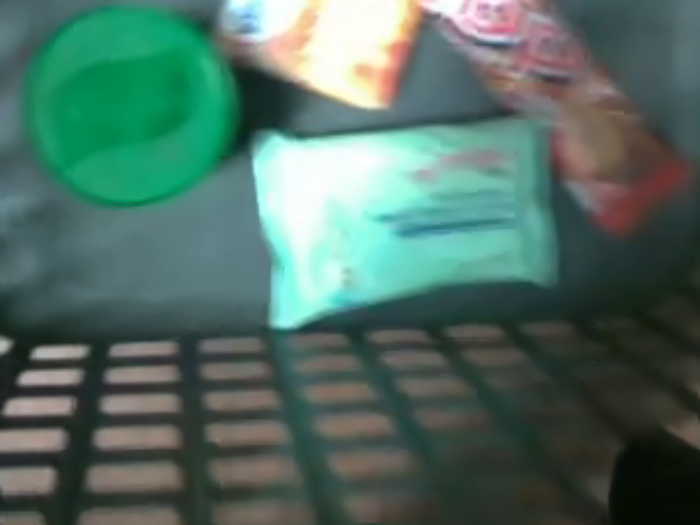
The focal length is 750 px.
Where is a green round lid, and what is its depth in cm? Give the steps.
Pixel: (127, 104)
Opposite edges: (26, 106), (239, 106)
Size in the image = 239 - 26 = 213 px
Physical size ~ 6.7 cm
Distance from the camera = focal length * physical size / size in the image = 750 * 6.7 / 213 = 23.6 cm
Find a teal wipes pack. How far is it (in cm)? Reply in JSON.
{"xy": [402, 218], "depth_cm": 31.6}
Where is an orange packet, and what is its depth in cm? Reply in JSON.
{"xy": [322, 12], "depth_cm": 29.8}
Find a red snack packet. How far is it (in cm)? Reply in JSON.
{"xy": [535, 53], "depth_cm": 32.4}
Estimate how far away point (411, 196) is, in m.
0.316
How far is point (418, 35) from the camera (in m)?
0.332
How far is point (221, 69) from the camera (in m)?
0.240
